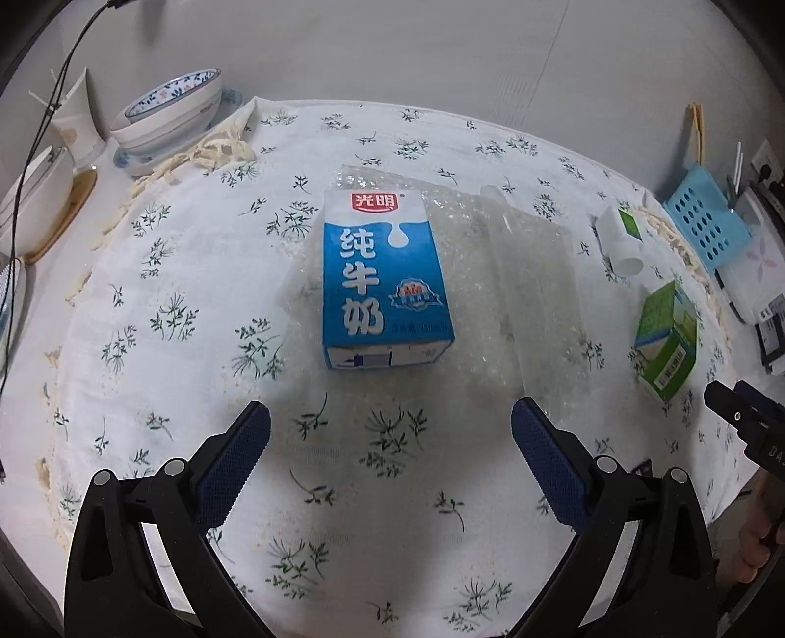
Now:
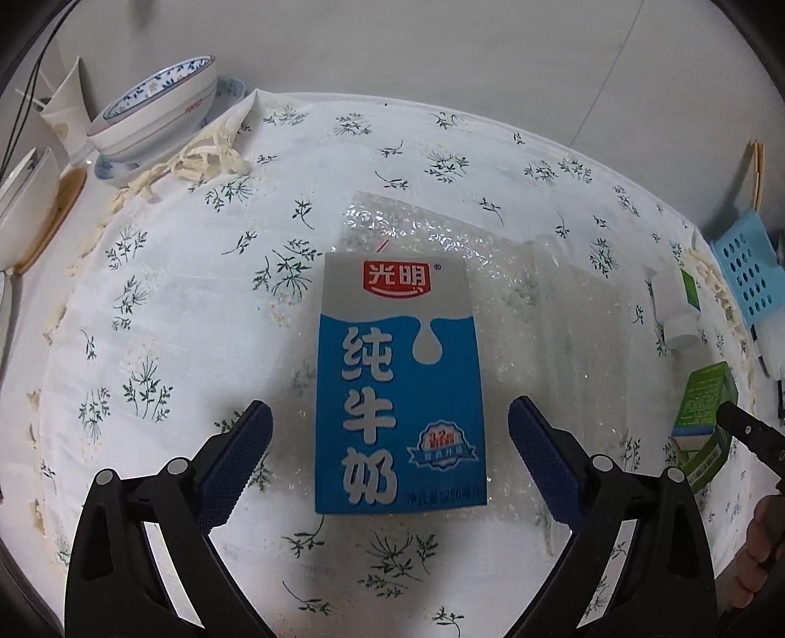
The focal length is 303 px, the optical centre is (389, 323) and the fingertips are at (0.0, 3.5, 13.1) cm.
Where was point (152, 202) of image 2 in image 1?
[173, 184]
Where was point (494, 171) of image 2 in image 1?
[450, 149]
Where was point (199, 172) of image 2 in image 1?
[213, 160]
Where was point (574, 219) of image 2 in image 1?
[520, 181]
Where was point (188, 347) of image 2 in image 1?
[213, 279]
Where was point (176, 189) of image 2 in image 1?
[193, 174]
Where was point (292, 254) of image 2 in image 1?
[295, 211]
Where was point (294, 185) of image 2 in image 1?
[292, 166]
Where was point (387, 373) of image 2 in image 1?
[371, 253]
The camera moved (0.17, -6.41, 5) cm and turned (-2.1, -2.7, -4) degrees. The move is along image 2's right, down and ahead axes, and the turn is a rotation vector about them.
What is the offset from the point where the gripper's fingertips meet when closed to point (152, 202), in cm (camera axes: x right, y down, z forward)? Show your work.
In image 1: (173, 184)
Lens distortion: too large to triangulate
Depth by eye ≈ 18.9 cm
Right of the camera ≈ -20.8 cm
Down from the camera ≈ -10.6 cm
From the fingertips = (right, down, depth) - fingertips = (-20.8, -10.6, 18.9) - (0.0, 3.5, 13.1) = (-20.8, -14.1, 5.8) cm
Would the fingertips close on that exact spot? no
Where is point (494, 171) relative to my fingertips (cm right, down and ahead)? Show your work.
In image 1: (450, 149)
Lens distortion: too large to triangulate
Depth by eye ≈ 23.8 cm
Right of the camera ≈ 9.5 cm
Down from the camera ≈ -13.8 cm
From the fingertips = (right, down, depth) - fingertips = (9.5, -13.8, 23.8) - (0.0, 3.5, 13.1) = (9.5, -17.3, 10.7) cm
Would the fingertips close on that exact spot? no
